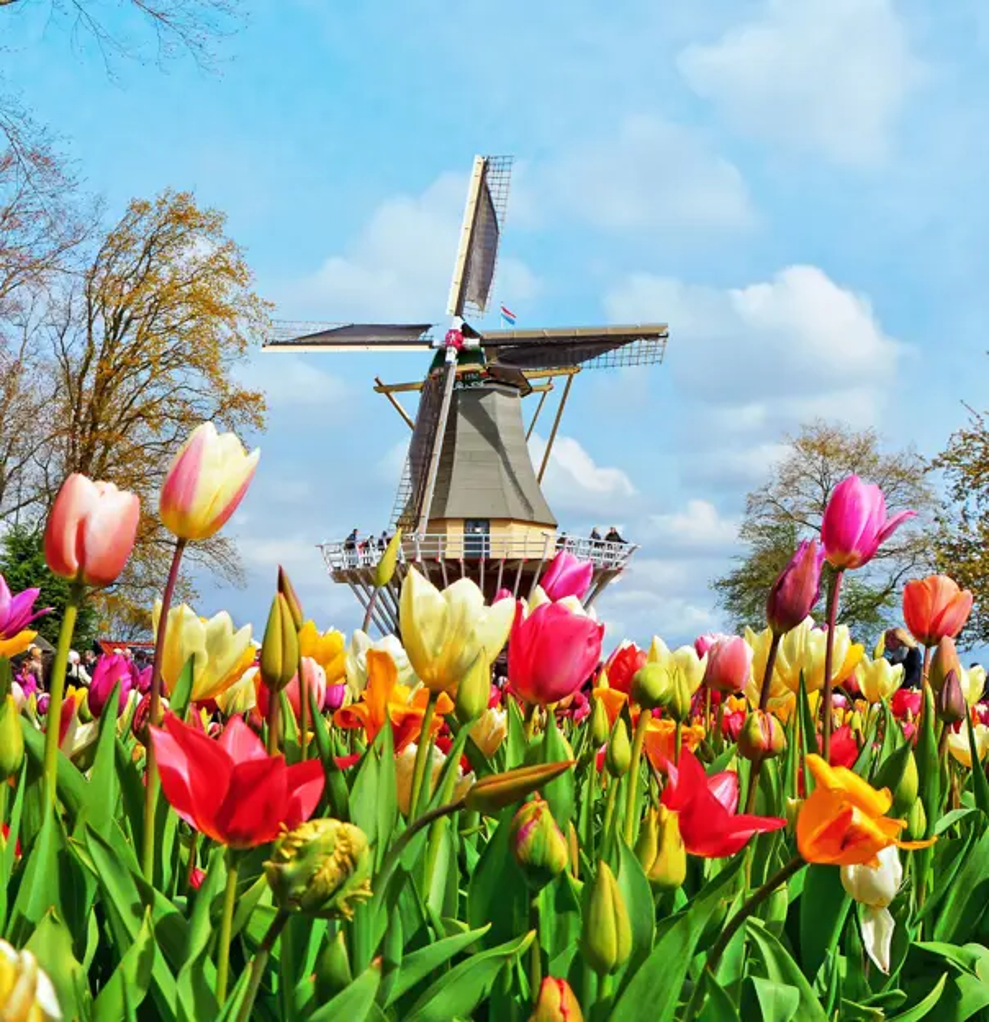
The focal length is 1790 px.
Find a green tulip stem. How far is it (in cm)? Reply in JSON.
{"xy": [158, 709], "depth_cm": 108.5}
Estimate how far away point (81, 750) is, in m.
1.101
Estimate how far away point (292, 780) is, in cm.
104.4
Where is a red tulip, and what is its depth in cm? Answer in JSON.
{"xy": [233, 783], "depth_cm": 104.3}
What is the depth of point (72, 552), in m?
1.071
